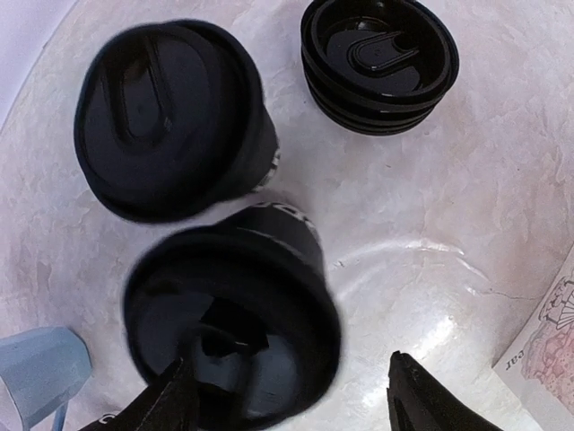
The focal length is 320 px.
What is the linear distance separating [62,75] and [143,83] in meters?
0.260

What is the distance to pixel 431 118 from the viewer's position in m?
0.199

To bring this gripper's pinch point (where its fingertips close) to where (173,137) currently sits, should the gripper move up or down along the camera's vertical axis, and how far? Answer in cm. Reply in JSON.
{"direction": "up", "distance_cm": 7.9}

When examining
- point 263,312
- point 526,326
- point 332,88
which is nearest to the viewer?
point 263,312

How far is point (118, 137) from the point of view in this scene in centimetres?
11.0

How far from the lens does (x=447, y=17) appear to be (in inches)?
7.58

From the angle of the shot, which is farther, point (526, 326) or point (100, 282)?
point (100, 282)

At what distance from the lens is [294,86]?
8.48 inches

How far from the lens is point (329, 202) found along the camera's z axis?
214 mm

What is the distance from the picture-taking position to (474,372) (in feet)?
0.645

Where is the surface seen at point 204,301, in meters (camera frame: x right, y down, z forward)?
(-0.027, 0.027, 0.098)

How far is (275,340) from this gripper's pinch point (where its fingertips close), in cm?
1.2

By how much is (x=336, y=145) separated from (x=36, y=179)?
12.24 inches

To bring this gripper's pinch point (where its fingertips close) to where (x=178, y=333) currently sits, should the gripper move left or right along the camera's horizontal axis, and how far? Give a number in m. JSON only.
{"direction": "left", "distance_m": 0.039}

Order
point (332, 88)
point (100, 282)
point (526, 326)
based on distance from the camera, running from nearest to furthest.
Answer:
1. point (332, 88)
2. point (526, 326)
3. point (100, 282)

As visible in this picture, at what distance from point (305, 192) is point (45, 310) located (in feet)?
1.024

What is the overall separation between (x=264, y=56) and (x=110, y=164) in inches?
6.14

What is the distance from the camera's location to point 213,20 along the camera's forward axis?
8.88 inches

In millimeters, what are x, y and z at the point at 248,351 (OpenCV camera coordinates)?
(-12, 43, 94)

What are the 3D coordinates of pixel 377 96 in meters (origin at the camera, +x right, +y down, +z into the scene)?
(0.043, -0.058, 0.142)

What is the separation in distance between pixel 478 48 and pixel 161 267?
25.5cm

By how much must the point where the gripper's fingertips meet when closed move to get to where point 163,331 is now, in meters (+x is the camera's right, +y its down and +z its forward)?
(-0.045, -0.010, 0.007)

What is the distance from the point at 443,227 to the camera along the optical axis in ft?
0.657

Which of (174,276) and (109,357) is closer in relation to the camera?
(174,276)

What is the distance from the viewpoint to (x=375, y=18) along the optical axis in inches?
6.49

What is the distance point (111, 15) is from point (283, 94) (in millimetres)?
216

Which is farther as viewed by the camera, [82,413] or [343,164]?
[82,413]
